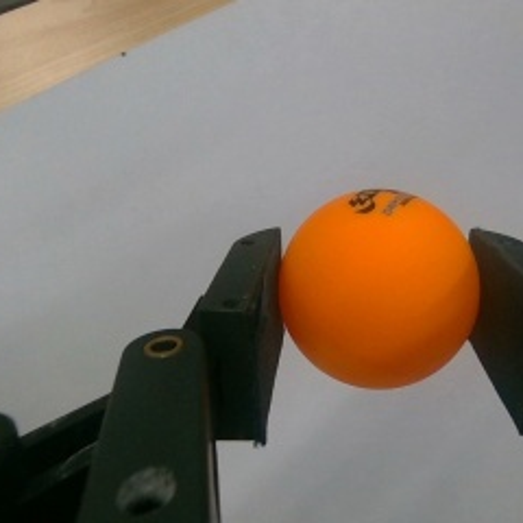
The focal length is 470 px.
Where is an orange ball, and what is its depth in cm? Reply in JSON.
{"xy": [380, 282], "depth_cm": 8.5}
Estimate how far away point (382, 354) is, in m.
0.087
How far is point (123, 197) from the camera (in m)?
0.247
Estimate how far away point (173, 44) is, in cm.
30.4
